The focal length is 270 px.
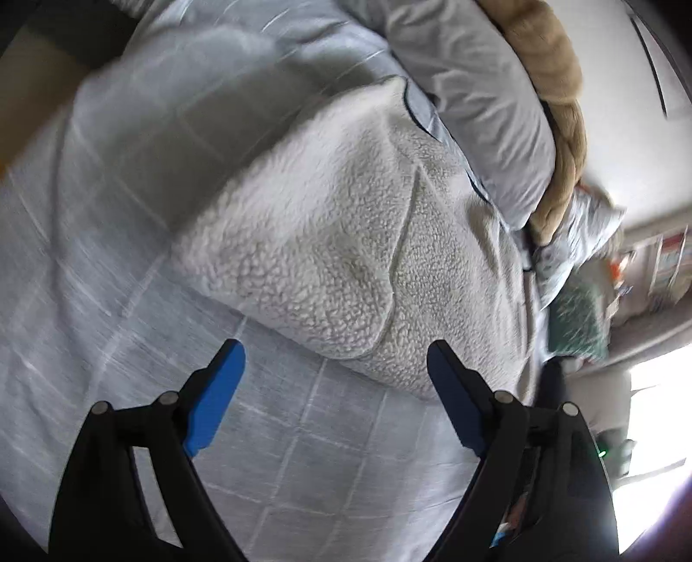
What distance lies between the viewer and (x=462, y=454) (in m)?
0.288

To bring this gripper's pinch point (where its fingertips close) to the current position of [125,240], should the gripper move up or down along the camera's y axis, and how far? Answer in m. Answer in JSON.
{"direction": "up", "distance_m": 0.055}

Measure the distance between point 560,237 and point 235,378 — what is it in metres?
0.789

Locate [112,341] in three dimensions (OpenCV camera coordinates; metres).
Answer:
(-0.117, 0.034, 0.099)

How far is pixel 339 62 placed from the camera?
27.0cm

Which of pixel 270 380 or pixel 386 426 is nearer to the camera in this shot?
pixel 270 380

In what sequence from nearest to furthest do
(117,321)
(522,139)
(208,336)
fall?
(117,321), (208,336), (522,139)

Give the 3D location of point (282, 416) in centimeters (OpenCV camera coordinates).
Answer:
(-3.4, 9.0, 15.1)

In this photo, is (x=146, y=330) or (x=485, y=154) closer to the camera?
(x=146, y=330)

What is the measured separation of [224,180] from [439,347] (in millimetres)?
166

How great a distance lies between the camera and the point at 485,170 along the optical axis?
0.421 m

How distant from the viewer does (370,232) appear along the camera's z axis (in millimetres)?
196

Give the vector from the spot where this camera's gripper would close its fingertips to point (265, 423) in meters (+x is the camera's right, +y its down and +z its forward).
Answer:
(-0.043, 0.056, 0.012)

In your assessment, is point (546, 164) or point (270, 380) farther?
point (546, 164)

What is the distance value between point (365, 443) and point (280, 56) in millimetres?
396

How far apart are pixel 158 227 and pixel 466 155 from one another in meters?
0.488

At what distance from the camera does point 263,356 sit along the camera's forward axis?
6.04 inches

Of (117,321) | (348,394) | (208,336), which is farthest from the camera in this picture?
(348,394)

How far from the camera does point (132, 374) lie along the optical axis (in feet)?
0.339

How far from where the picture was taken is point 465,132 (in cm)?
38.8

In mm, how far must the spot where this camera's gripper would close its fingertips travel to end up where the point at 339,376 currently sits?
68

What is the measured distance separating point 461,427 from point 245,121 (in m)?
0.237

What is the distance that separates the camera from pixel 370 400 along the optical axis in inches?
8.00

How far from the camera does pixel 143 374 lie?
10.8cm

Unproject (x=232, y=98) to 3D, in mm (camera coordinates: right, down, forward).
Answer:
(-87, -150, 175)

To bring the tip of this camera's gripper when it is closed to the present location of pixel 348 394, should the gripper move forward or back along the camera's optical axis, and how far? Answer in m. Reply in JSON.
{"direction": "forward", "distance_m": 0.059}

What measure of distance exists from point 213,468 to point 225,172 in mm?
193
